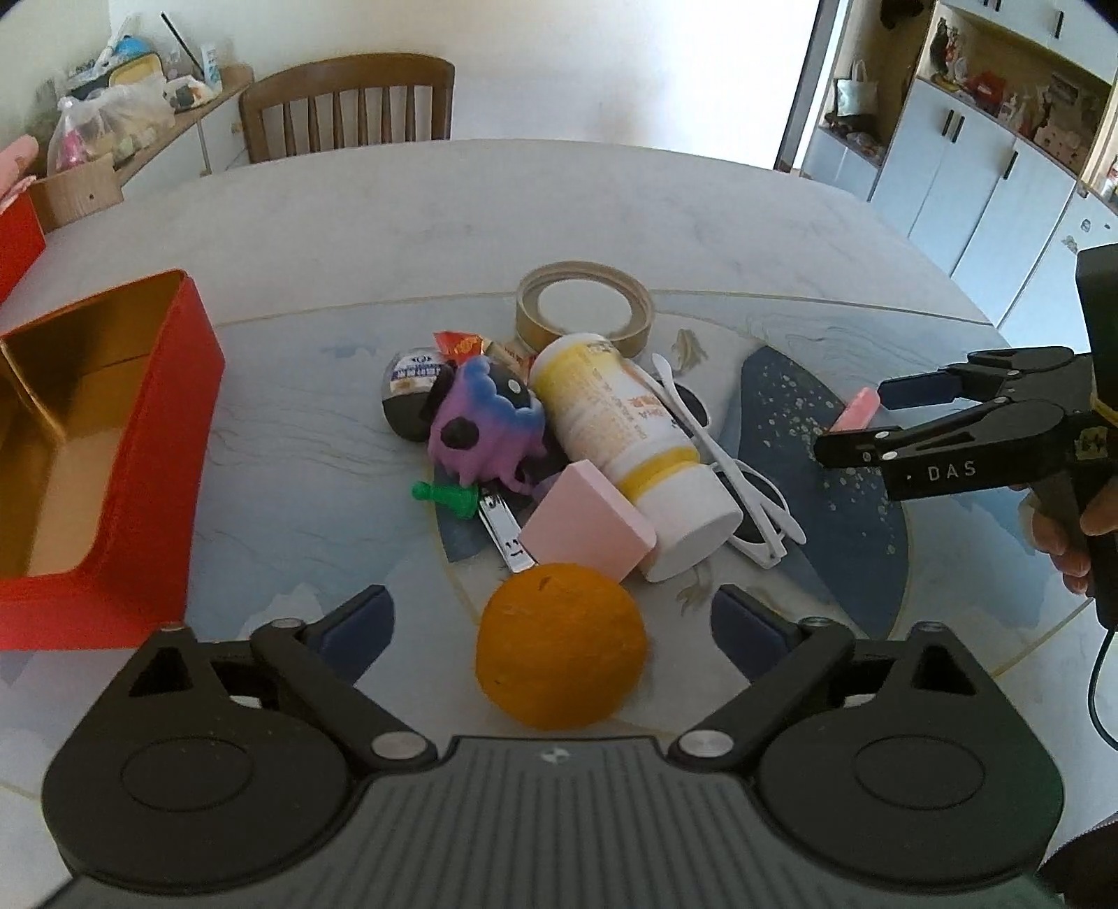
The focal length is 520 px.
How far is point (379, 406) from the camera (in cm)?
24.8
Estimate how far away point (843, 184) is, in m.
2.193
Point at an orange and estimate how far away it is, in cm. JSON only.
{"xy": [560, 635], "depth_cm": 14.0}
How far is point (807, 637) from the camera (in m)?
0.090
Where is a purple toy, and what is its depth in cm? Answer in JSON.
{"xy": [487, 424], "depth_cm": 18.8}
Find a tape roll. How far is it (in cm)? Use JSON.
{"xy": [533, 320], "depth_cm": 26.5}
